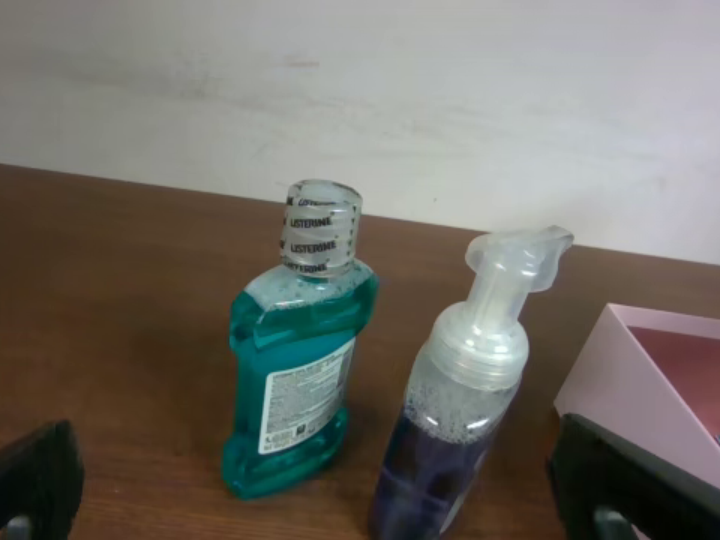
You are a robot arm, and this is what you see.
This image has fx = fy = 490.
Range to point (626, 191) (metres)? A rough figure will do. The range from the camera to point (626, 191) is 0.63 m.
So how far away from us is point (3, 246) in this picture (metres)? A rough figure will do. In camera coordinates, point (3, 246) has a depth of 0.43 m.
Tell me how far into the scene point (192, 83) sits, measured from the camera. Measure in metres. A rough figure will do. In camera coordinates, point (192, 83) has a depth of 0.54 m.
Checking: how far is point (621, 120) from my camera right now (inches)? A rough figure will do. The range from the camera to point (621, 120) is 23 in.
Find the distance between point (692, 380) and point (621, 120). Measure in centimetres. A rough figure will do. The actual distance between point (692, 380) and point (621, 120) is close to 34 cm.
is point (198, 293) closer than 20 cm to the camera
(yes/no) no
